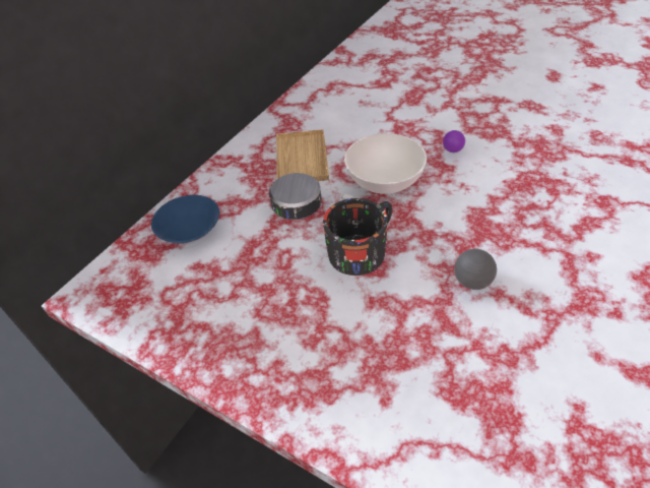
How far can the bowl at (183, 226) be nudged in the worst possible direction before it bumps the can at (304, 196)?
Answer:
3.3 inches
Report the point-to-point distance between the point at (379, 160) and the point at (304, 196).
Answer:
6.8 inches
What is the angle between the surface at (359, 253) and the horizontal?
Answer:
89 degrees
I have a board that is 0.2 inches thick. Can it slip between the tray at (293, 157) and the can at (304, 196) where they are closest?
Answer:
Yes
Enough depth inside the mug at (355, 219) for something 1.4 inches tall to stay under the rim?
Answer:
Yes
